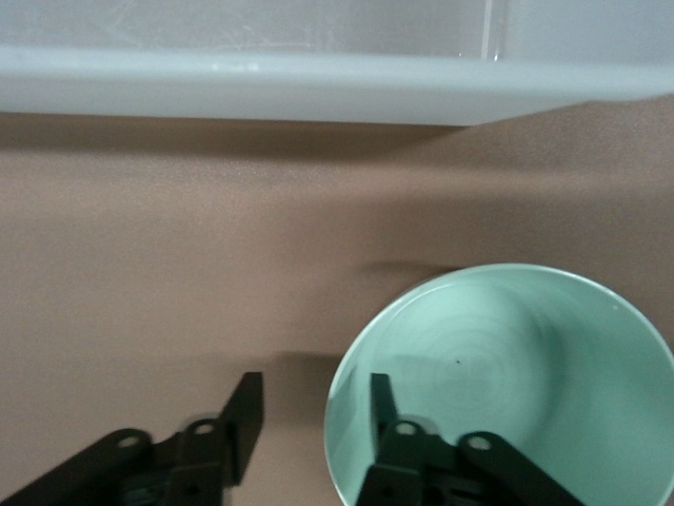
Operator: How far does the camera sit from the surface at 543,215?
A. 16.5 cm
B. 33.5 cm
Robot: A.
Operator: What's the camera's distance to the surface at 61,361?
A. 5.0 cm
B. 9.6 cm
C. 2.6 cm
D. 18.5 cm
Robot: D.
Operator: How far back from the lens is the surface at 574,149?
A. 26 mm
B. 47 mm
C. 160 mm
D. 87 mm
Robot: C.
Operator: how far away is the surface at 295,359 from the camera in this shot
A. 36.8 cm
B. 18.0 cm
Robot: B.
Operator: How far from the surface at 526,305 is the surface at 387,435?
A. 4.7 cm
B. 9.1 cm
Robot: B.
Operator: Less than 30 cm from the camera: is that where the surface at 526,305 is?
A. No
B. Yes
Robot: B.
